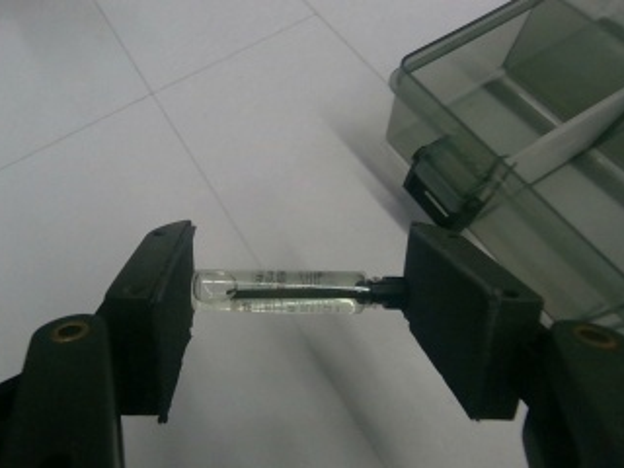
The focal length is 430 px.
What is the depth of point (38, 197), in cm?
18.3
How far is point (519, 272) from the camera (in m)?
0.14
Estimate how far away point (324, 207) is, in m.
0.17
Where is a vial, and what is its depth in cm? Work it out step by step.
Location: (273, 291)
Endpoints: (192, 290), (369, 293)
Size in pixels = √((369 − 192)² + (293 − 290)²) = 177 px
Physical size ≈ 3.6 cm
Depth = focal length × physical size ÷ size in pixels = 430 × 3.6 ÷ 177 = 8.7 cm
